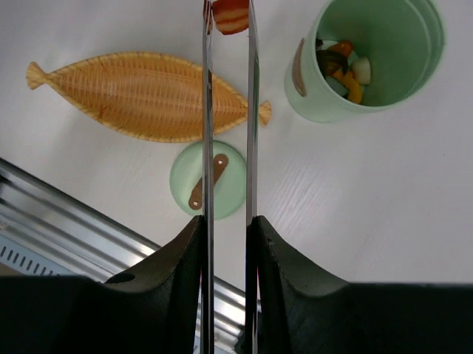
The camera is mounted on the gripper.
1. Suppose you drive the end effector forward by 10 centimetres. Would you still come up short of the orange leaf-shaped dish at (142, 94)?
Yes.
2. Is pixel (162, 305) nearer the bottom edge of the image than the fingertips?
Yes.
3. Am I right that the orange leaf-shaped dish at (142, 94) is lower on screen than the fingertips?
No.
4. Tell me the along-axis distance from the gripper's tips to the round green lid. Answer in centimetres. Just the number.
17.1
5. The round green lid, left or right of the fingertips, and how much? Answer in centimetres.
6.0 to the left
